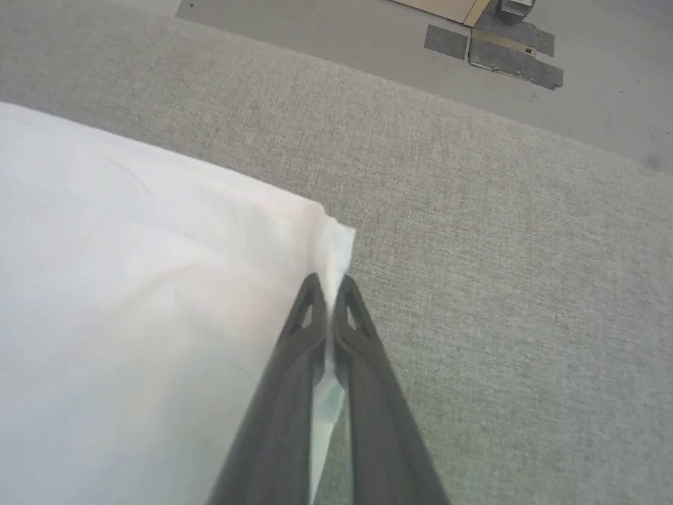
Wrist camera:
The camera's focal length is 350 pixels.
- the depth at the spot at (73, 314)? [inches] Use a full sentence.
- From where the picture was taken, the spot at (73, 314) is about 4.1 inches away.
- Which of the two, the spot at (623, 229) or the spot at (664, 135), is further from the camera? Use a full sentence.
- Between the spot at (623, 229) and the spot at (664, 135), the object deeper in the scene is the spot at (664, 135).
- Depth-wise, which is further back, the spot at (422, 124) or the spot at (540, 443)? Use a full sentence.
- Looking at the spot at (422, 124) and the spot at (540, 443), the one further back is the spot at (422, 124).
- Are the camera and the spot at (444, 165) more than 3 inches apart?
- yes
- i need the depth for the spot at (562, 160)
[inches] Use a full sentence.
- Seen from the camera, the spot at (562, 160) lies at a depth of 6.4 inches.
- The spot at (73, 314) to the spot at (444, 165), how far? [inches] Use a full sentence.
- The spot at (444, 165) lies at a distance from the spot at (73, 314) of about 5.8 inches.
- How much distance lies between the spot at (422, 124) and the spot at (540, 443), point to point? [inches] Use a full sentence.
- Between the spot at (422, 124) and the spot at (540, 443), the distance is 5.1 inches.
